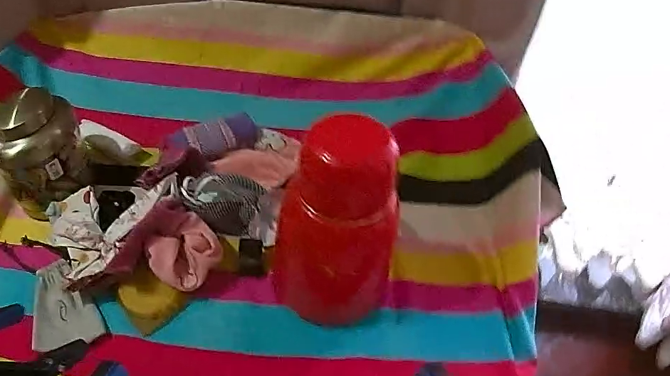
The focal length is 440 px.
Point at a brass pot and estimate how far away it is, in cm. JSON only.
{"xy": [30, 138], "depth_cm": 50.3}
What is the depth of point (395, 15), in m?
0.664
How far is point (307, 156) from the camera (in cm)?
36.4
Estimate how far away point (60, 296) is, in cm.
51.7
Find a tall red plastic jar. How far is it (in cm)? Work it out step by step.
Position in the image: (336, 222)
Endpoints: (280, 211), (398, 226)
Size in pixels = √((398 − 280)² + (226 − 211)²) = 119 px
Physical size ≈ 11.3 cm
Depth = focal length × physical size ÷ size in pixels = 440 × 11.3 ÷ 119 = 41.8 cm
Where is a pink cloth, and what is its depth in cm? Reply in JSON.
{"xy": [187, 248], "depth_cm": 51.2}
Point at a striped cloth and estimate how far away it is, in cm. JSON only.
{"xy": [336, 358], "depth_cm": 47.7}
